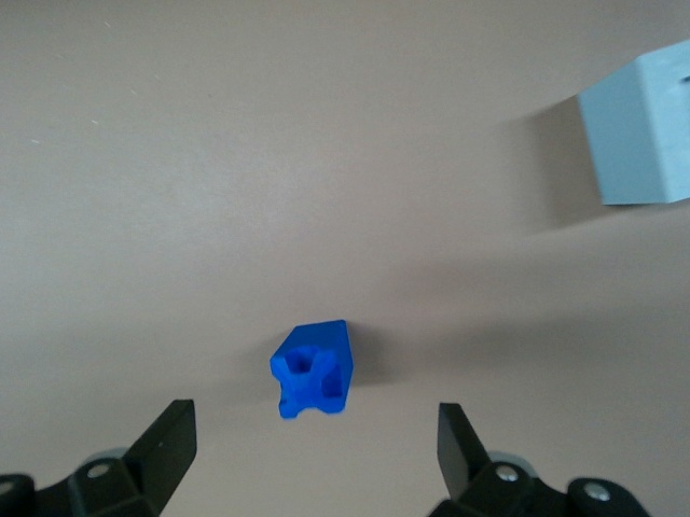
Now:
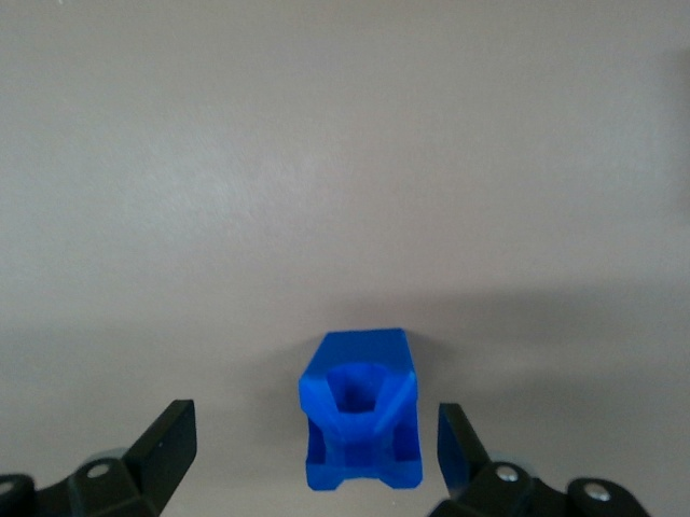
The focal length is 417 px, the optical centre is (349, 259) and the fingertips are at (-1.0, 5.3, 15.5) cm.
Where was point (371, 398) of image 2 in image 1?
[312, 365]
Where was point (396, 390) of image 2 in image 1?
[324, 360]
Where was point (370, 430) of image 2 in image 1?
[309, 382]
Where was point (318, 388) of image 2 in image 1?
[280, 362]
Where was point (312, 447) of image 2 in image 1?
[280, 395]
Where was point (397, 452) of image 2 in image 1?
[326, 393]
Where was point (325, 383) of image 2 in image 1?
[283, 359]
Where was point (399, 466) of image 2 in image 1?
[329, 401]
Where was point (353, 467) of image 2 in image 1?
[300, 403]
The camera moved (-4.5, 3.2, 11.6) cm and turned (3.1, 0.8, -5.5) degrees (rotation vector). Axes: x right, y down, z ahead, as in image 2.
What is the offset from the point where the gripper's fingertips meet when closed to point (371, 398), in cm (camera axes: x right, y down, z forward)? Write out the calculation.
Match in image 1: (312, 365)
Lens distortion: small
With the camera's turn undone = (312, 365) rotated by (-3.1, -0.8, 5.5) degrees = (294, 385)
Parallax in x = 294 - 371 = -77 px
Pixels from centre = 294 - 349 = -55 px
Depth = (focal length · move right - pixels from centre · move ahead) / parallax = (417 · (-4.5) - (-55) · 11.6) / (-77) = (-1876.5 - (-638)) / (-77) = -1238.5 / (-77) = 16.1 cm
Right of the camera = (x - centre x) · depth / focal length = (371 - 349) · 16.1 / 417 = 0.8 cm
Down from the camera = (y - centre y) · depth / focal length = (398 - 259) · 16.1 / 417 = 5.4 cm
From the fingertips = (right, down, depth) - fingertips = (0.8, 5.4, 16.1) - (-1.0, 5.3, 15.5) = (1.8, 0.1, 0.6) cm
Between the fingers? maybe
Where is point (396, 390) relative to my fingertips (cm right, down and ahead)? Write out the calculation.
Match in image 1: (324, 360)
Lens distortion: small
With the camera's turn undone = (324, 360) rotated by (-3.1, -0.8, 5.5) degrees = (307, 381)
Parallax in x = 307 - 396 = -89 px
Pixels from centre = 307 - 349 = -42 px
Depth = (focal length · move right - pixels from centre · move ahead) / parallax = (417 · (-4.5) - (-42) · 11.6) / (-89) = (-1876.5 - (-487.2)) / (-89) = -1389.3 / (-89) = 15.6 cm
Right of the camera = (x - centre x) · depth / focal length = (396 - 349) · 15.6 / 417 = 1.8 cm
Down from the camera = (y - centre y) · depth / focal length = (390 - 259) · 15.6 / 417 = 4.9 cm
From the fingertips = (right, down, depth) - fingertips = (1.8, 4.9, 15.6) - (-1.0, 5.3, 15.5) = (2.8, -0.4, 0.1) cm
Between the fingers? maybe
